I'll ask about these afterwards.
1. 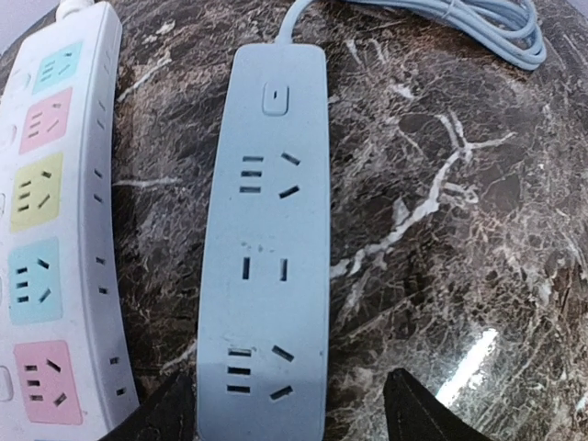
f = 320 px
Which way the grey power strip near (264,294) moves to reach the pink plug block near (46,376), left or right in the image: left.
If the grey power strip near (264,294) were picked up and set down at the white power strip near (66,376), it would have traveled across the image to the left.
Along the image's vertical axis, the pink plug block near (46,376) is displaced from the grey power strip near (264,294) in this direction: down.
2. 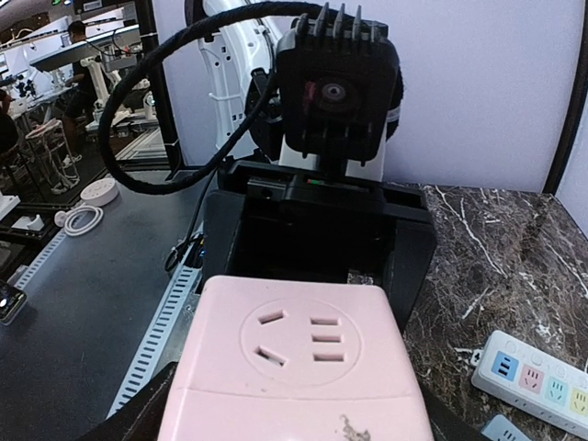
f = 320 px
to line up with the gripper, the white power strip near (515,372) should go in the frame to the left.
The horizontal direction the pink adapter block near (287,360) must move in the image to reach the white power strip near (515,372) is right.
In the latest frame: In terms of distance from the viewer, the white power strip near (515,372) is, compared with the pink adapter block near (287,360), farther.
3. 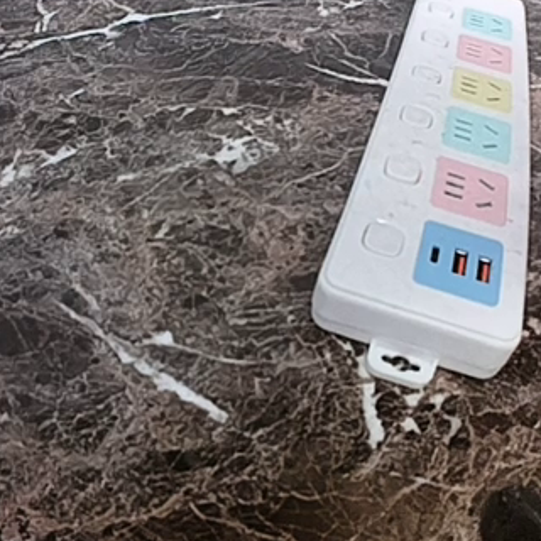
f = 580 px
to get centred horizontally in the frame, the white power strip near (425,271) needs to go left.
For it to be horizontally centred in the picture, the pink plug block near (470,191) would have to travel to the left.
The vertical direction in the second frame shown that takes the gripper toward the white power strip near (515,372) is down.
